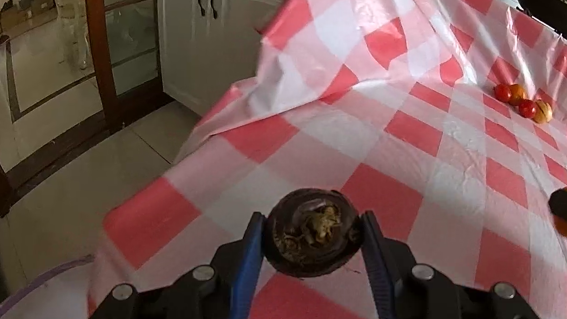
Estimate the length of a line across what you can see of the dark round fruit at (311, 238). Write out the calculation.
Actual span: about 3.8 cm
Endpoints: (301, 188), (320, 276)
Apparent span = sqrt((320 - 301)^2 + (276 - 188)^2) = 90 px
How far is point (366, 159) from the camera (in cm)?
22.4
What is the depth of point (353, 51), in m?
0.292
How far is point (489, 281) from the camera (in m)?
0.151
